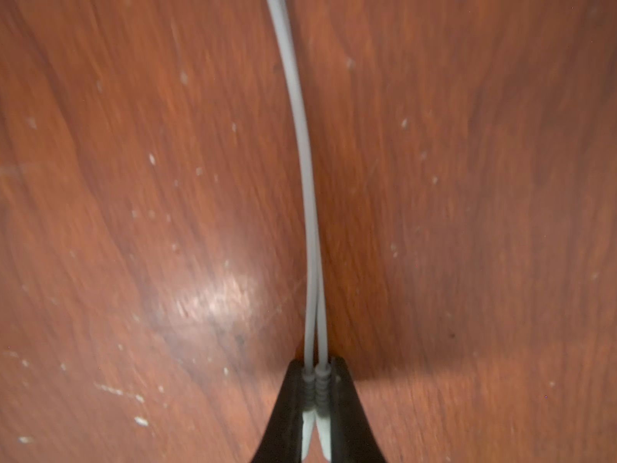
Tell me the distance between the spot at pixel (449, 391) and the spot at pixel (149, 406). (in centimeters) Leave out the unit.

11.8

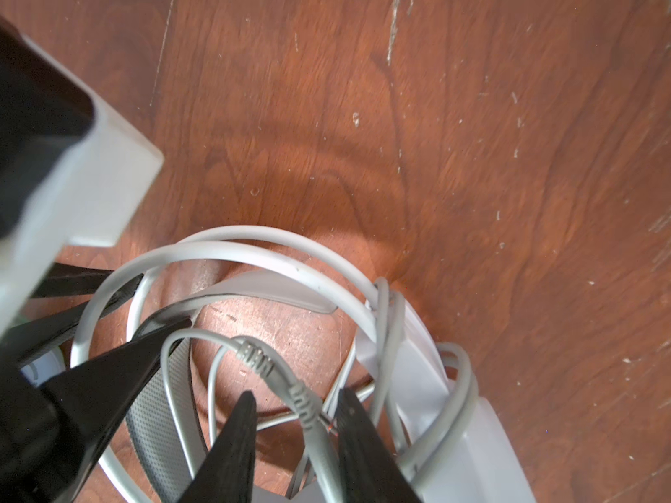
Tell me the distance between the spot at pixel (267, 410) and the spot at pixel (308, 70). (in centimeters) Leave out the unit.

19.0

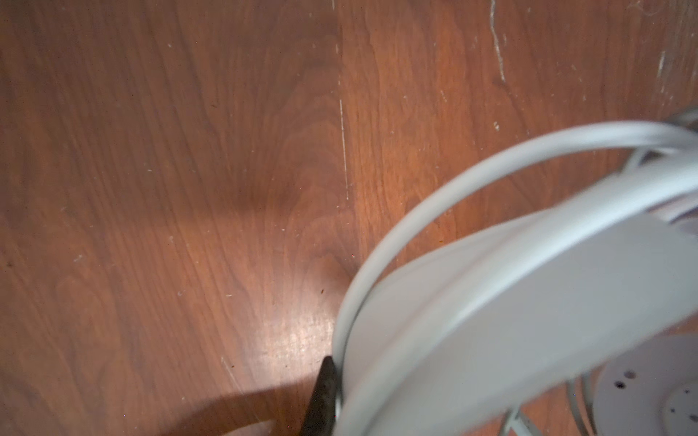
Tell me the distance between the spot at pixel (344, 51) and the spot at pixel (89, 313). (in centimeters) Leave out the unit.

19.1

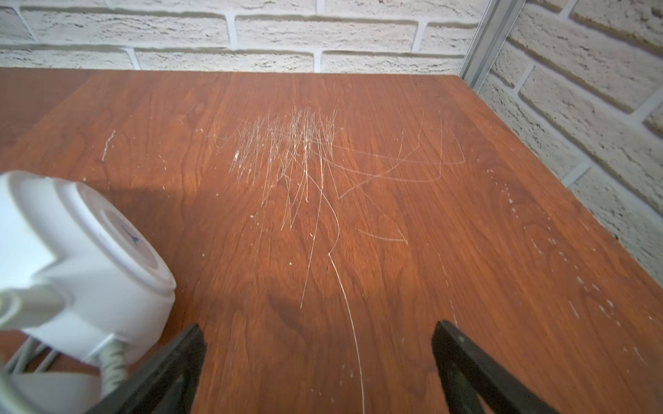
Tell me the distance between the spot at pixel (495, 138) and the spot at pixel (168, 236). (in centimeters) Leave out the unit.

37.5

